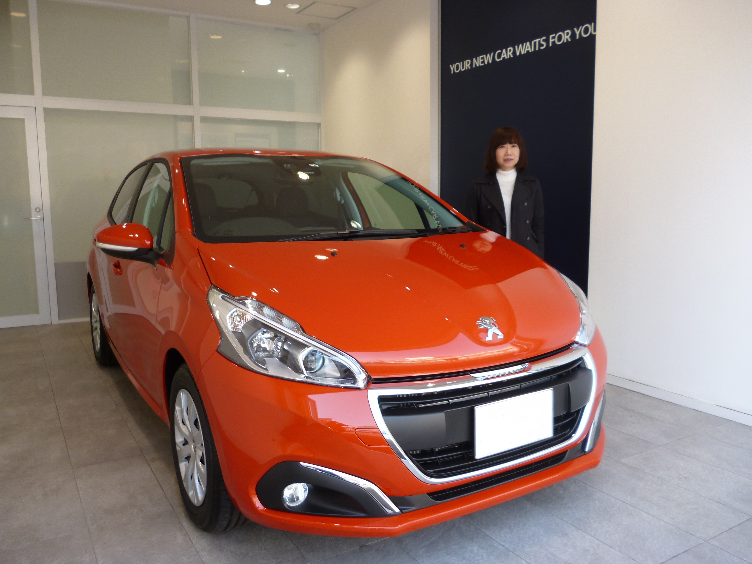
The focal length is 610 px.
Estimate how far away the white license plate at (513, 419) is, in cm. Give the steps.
Edge pixels: (474, 433), (553, 413)
True size ~ 25.7 cm
Size in the image = sqrt((553 - 474)**2 + (433 - 413)**2) = 81 px
Distance = focal length * true size / size in the image = 610 * 25.7 / 81 = 193.5 cm
